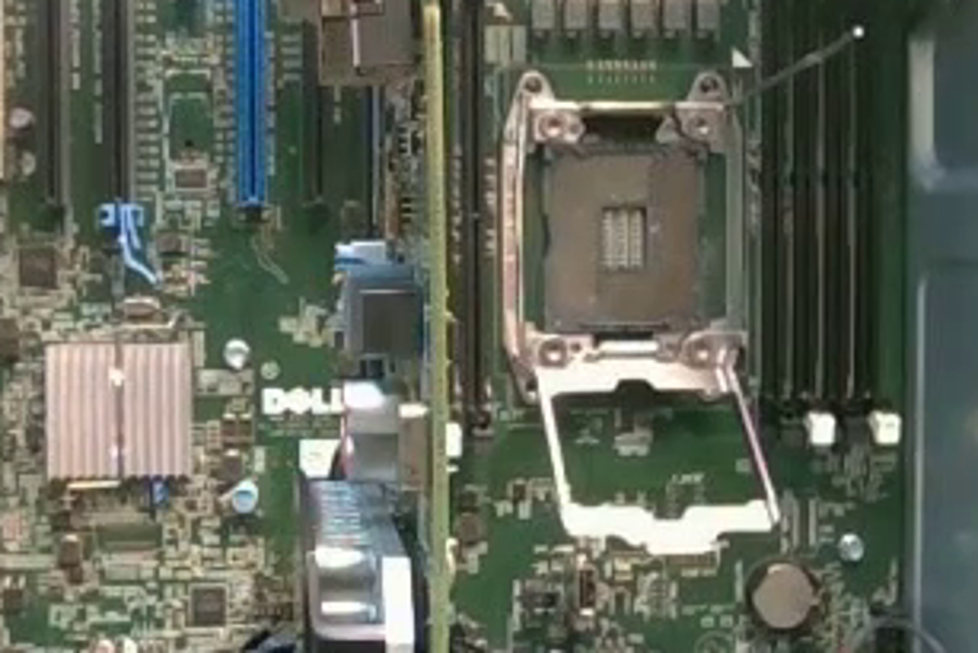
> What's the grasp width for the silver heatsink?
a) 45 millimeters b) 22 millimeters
a)
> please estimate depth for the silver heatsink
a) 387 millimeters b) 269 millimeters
a)
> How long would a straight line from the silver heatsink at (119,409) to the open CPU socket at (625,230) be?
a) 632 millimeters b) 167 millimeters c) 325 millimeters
b)
